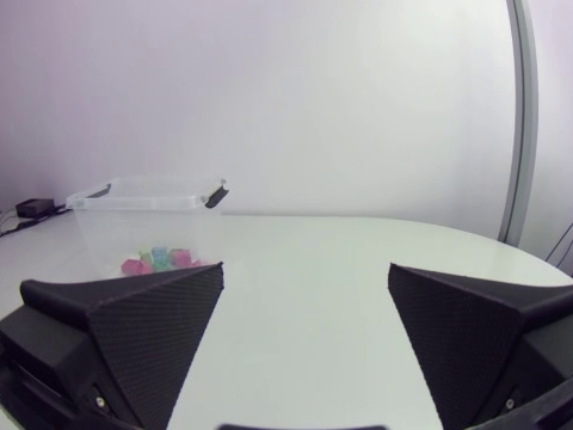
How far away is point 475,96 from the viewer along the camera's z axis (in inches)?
24.40

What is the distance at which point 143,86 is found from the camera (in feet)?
2.32

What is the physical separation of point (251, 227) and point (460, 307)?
68.5cm

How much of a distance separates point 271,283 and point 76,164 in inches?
37.10

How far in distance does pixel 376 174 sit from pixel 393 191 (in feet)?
0.25

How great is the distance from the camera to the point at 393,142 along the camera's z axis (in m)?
0.71

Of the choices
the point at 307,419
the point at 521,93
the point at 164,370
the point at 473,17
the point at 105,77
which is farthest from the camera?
the point at 105,77

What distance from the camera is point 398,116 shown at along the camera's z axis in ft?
2.23

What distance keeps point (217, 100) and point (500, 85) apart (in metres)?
0.89

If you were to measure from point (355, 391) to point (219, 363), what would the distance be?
165 mm

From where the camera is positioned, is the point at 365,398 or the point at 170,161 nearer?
the point at 365,398

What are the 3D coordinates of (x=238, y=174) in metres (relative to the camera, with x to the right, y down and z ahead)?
(-0.144, -0.117, 0.790)

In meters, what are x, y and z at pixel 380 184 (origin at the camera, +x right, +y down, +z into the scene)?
(0.274, -0.088, 0.759)

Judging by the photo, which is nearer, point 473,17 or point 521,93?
point 521,93

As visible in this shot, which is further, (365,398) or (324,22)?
(324,22)

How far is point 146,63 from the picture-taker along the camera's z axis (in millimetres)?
679

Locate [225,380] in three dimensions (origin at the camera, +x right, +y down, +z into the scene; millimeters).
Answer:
(-75, 194, 271)

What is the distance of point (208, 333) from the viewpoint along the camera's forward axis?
1.137 feet

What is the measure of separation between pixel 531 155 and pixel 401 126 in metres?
0.38

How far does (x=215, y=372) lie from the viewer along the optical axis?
0.925 ft

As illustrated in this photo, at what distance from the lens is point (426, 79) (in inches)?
24.65

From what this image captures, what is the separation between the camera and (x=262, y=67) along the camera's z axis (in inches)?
26.19

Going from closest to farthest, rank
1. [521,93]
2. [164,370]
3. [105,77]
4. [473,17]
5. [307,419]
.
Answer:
[164,370], [307,419], [521,93], [473,17], [105,77]
